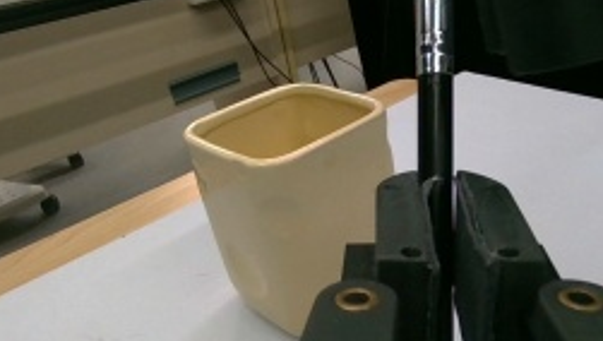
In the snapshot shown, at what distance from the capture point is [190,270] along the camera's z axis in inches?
14.00

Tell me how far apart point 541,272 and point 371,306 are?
0.085ft

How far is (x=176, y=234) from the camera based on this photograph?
0.40 m

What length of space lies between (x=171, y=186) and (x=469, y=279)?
456mm

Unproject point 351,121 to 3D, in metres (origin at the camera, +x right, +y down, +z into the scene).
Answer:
(0.028, -0.026, 0.280)

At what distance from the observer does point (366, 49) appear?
58.87 inches

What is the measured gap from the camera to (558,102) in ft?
1.54

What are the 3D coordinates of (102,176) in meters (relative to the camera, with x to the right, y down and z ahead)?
(-0.707, 0.024, 2.017)

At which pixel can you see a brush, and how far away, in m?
(428, 44), 0.090 m

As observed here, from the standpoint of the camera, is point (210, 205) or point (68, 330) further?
point (68, 330)

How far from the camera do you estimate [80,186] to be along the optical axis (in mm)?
1982

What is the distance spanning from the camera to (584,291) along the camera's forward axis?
0.216ft

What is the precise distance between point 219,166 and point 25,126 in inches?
49.97

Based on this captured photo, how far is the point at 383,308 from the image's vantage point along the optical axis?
0.220 ft

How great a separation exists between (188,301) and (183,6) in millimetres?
1242

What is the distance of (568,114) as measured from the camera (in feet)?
1.46

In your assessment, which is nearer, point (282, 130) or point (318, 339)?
point (318, 339)
